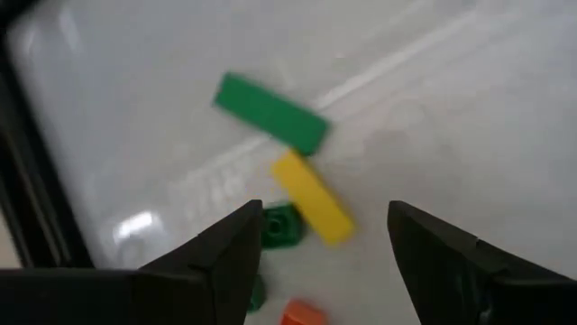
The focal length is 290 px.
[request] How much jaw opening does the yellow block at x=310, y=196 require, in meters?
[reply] Somewhere near 0.027 m.
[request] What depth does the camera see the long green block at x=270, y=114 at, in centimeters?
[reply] Somewhere near 22.1 cm.
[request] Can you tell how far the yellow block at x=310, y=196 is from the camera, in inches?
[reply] Estimated at 8.5 in.
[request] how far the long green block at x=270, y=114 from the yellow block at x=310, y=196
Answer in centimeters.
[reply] Roughly 6.9 cm in a straight line.
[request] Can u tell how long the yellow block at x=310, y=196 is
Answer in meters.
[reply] around 0.078 m
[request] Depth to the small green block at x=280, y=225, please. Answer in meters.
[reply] The depth is 0.219 m.
